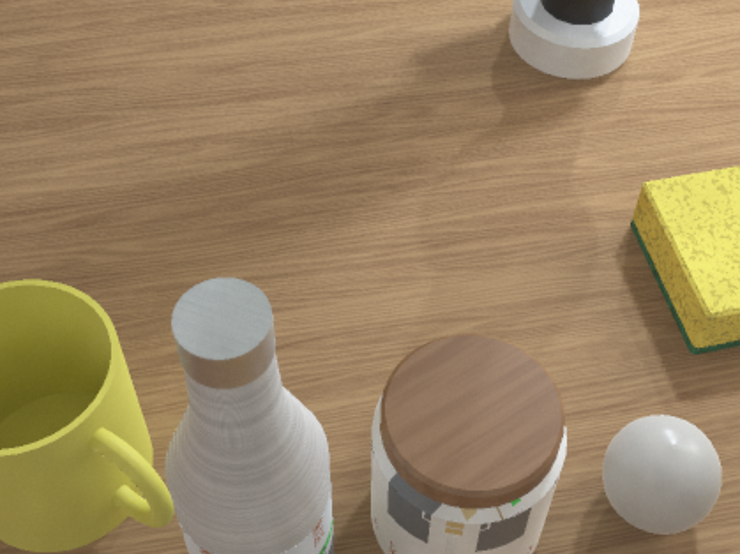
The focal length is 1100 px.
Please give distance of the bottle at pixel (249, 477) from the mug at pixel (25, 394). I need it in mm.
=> 235 mm
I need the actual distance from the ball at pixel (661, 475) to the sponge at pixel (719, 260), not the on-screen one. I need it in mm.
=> 147 mm
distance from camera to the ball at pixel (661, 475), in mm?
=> 499 mm
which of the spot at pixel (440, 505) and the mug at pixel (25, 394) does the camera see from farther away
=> the mug at pixel (25, 394)
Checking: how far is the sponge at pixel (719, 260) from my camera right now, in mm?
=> 589 mm
